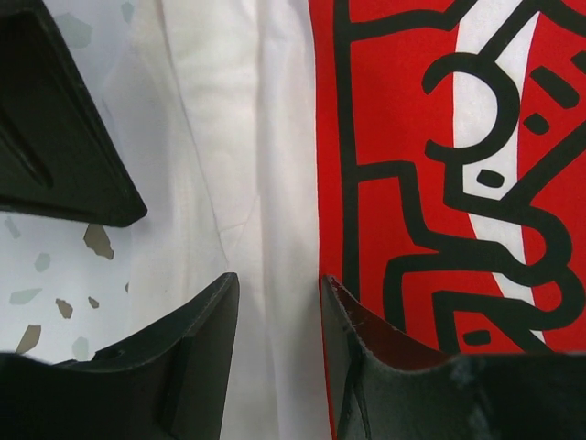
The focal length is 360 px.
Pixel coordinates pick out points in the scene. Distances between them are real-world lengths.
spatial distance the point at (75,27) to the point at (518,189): 21.4 cm
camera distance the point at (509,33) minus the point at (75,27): -3.4 cm
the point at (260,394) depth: 17.1 cm
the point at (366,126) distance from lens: 15.1 cm
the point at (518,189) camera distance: 13.7 cm
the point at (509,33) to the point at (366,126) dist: 6.5 cm
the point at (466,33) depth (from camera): 14.2 cm
